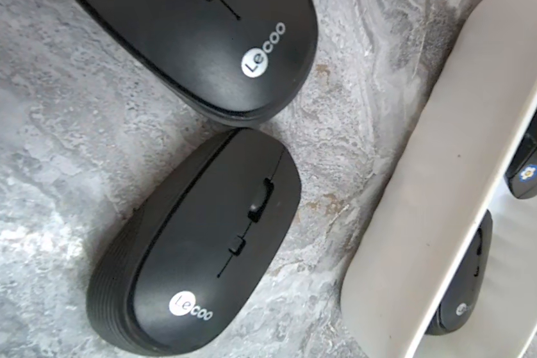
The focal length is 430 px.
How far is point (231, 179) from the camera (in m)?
0.17
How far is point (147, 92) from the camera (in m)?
0.16
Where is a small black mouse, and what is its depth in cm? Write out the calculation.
Pixel: (188, 257)
Edge pixels: (142, 204), (255, 286)
Size in the image = sqrt((255 - 142)^2 + (286 - 204)^2) = 140 px
Physical size ≈ 5.6 cm
Distance from the camera = focal length * physical size / size in the image = 430 * 5.6 / 140 = 17.2 cm
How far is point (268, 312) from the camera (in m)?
0.23
